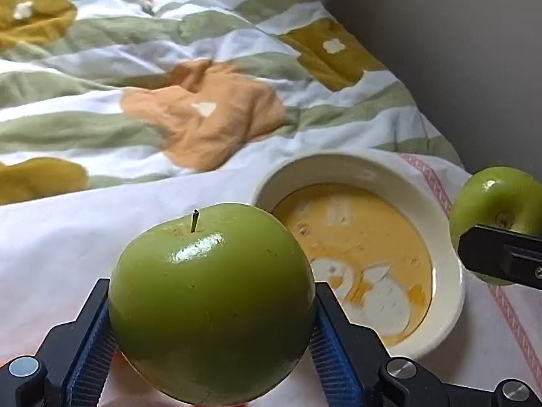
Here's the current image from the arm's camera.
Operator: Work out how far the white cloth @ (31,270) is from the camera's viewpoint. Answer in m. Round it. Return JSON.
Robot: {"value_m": 0.28}
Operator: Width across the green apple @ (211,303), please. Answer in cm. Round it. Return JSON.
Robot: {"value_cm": 5}
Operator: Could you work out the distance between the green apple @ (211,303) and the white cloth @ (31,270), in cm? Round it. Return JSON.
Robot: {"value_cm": 25}
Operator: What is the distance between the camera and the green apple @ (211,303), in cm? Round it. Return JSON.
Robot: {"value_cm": 8}
